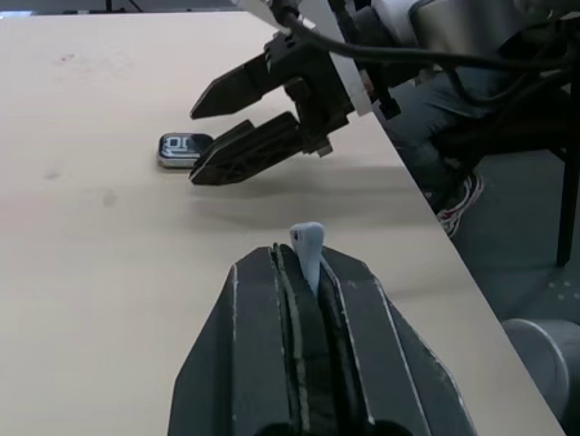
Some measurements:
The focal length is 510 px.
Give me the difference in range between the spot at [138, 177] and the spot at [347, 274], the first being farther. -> 9.8 inches
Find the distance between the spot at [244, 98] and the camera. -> 12.6 inches
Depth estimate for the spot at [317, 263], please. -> 3.1 inches
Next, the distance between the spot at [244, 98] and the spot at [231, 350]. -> 10.8 inches
